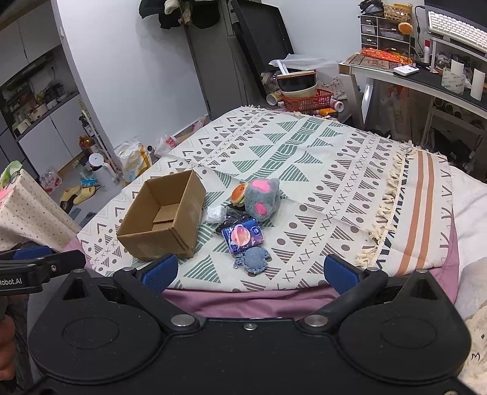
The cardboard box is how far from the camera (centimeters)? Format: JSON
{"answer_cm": 56.5}

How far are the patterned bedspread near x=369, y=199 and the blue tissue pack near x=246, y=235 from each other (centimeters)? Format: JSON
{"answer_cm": 29.6}

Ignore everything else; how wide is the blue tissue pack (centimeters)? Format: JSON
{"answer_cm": 7.0}

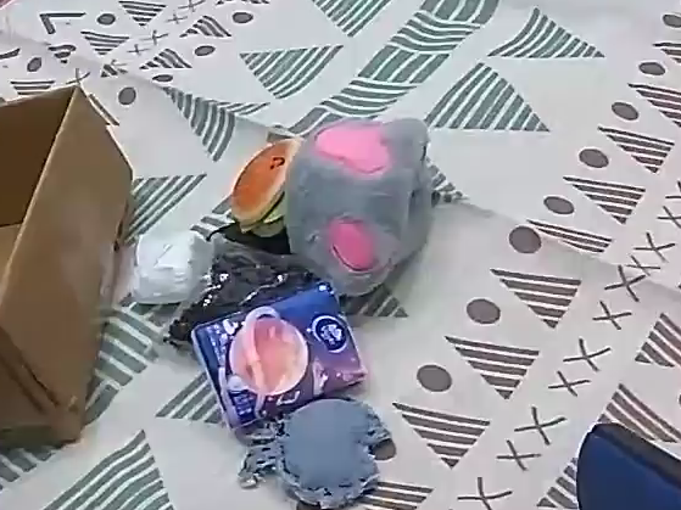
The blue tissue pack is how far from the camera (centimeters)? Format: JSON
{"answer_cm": 42.4}

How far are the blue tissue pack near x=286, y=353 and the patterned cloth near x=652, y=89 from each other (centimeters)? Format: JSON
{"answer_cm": 29.4}

